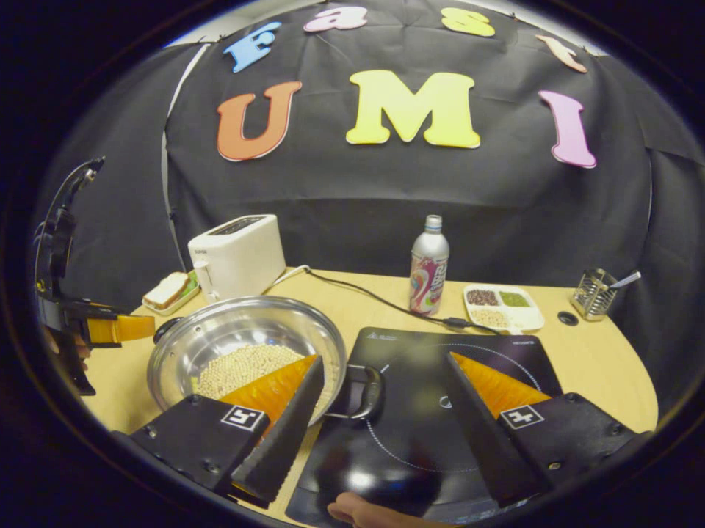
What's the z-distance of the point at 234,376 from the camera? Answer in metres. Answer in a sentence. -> Its depth is about 0.272 meters.
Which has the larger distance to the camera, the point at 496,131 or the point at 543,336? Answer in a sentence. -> The point at 496,131 is farther.
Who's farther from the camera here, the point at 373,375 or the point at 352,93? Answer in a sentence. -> That would be the point at 352,93.
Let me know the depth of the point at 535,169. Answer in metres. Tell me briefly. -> Depth: 0.452 meters.
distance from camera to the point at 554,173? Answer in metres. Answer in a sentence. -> It's about 0.432 meters away.
